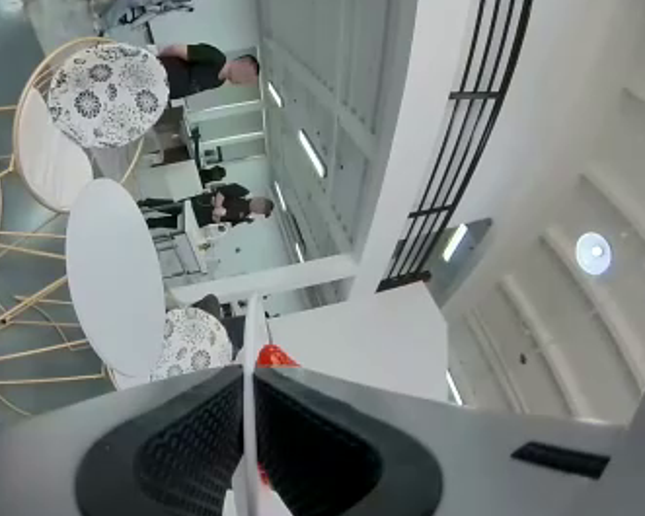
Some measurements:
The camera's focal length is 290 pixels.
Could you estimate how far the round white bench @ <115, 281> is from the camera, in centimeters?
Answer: About 54.9cm.
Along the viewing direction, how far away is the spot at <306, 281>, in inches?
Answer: About 143.5in.
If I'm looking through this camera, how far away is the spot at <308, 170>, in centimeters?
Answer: About 552.2cm.
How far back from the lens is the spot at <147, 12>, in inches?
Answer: About 84.6in.
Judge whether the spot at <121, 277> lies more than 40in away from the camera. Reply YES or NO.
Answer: NO.
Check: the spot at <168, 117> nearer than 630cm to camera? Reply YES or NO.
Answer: YES.
